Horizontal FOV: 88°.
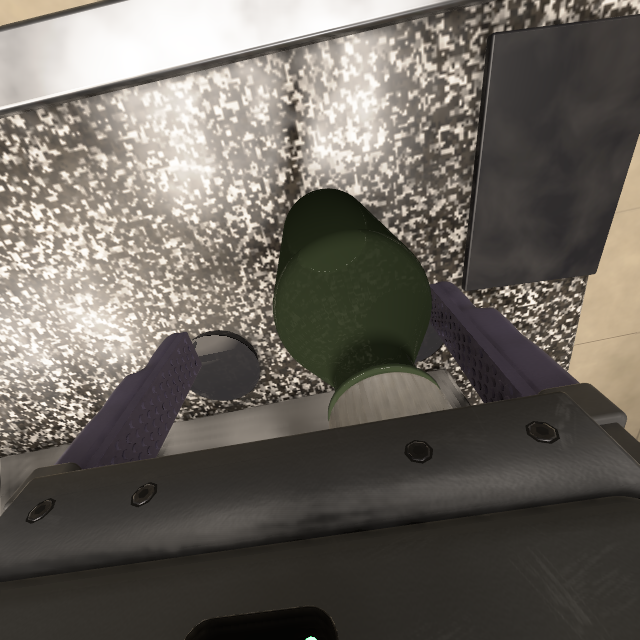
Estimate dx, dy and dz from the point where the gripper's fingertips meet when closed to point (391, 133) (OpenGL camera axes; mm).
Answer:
(57, 138, -83)

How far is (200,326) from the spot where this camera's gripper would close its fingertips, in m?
0.180

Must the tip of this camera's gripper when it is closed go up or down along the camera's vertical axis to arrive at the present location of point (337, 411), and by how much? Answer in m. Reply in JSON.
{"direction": "down", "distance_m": 0.020}

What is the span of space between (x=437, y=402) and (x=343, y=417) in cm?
2.2

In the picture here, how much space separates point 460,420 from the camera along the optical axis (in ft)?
0.198

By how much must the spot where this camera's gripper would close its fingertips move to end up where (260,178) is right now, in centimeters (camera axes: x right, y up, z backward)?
(-3.9, 10.9, -9.2)

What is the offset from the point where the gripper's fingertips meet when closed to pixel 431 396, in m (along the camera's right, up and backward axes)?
(0.031, -0.015, 0.077)

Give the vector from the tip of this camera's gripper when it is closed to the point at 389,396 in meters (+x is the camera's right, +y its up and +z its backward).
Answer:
(0.021, -0.014, 0.079)

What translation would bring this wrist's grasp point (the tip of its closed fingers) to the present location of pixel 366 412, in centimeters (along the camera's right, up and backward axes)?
(1.5, -1.7, 8.1)

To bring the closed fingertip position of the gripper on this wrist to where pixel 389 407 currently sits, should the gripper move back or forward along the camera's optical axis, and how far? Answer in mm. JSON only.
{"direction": "back", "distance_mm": 82}

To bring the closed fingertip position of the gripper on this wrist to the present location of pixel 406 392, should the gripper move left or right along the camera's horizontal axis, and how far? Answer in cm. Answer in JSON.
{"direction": "right", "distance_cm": 2.5}

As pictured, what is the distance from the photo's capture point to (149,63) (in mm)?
200

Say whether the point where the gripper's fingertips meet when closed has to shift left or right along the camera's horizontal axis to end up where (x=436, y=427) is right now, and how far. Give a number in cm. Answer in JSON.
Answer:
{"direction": "right", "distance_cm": 2.7}

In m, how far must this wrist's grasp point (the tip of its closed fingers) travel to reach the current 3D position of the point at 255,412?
0.213

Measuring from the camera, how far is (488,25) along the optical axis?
21.1 cm

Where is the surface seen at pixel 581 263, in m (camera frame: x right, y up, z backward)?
(0.229, 0.049, -0.287)

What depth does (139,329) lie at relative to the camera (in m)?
0.297

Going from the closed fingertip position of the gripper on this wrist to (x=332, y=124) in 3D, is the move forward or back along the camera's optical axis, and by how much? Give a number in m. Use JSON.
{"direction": "forward", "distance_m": 0.078}
